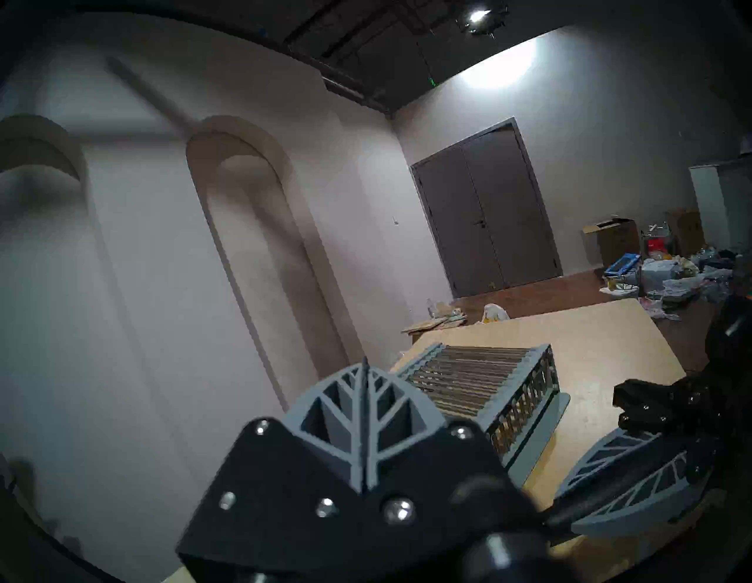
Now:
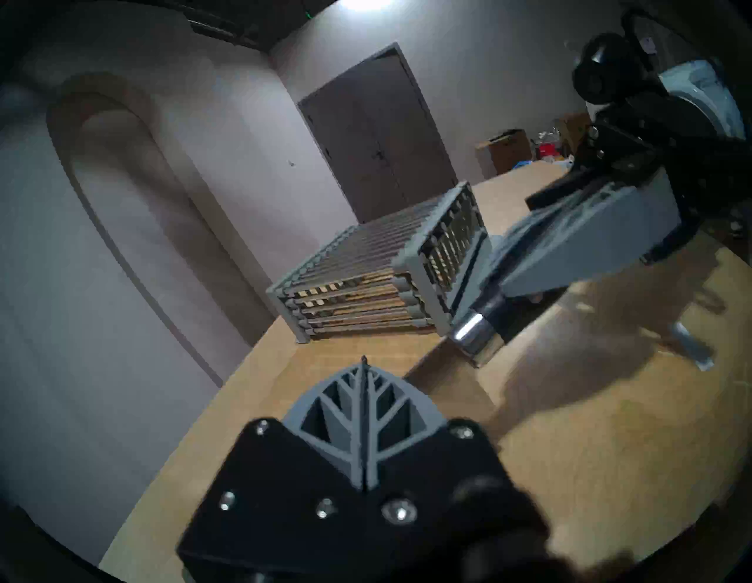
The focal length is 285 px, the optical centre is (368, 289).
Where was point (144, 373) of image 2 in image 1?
[229, 393]
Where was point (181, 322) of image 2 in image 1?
[271, 352]
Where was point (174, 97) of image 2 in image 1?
[305, 154]
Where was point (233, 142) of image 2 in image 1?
[349, 201]
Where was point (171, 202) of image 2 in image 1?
[287, 246]
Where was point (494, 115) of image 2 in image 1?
[606, 200]
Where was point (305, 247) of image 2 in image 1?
[393, 303]
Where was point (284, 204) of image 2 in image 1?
[382, 261]
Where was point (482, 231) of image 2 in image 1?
[554, 387]
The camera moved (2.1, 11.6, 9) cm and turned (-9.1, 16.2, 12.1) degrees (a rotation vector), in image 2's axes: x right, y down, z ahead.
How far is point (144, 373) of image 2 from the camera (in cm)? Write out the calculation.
Match in image 1: (229, 393)
Lens distortion: too large to triangulate
Depth ~ 106.1 cm
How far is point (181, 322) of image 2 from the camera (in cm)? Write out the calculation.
Match in image 1: (271, 352)
Lens distortion: too large to triangulate
Depth ~ 148.4 cm
